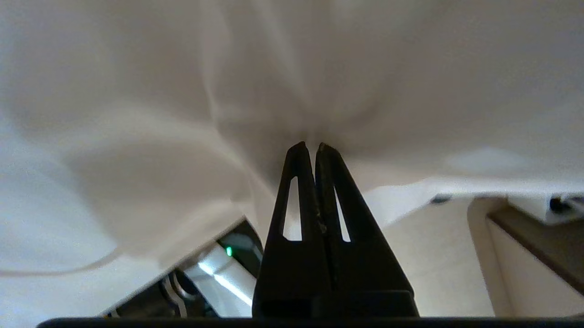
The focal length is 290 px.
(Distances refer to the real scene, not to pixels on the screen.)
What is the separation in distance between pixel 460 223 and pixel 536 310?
271 mm

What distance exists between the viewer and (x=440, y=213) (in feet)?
2.649

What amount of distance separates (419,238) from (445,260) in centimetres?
11.9

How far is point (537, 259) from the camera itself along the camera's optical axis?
64.2 centimetres

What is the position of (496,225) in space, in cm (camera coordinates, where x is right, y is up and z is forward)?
(53.8, -15.8, 77.6)

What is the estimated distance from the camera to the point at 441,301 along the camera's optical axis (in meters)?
0.927

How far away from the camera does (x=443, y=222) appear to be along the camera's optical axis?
0.818 meters

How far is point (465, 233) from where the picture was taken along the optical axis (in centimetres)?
82.9

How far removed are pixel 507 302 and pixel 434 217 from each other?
42.2cm

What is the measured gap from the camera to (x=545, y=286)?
0.659 metres

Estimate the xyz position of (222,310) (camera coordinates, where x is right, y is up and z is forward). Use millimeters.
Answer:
(-137, -277, 560)

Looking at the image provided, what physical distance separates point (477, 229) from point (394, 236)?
0.233 metres

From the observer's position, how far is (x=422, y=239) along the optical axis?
2.753 feet

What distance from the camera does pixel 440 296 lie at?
918 mm
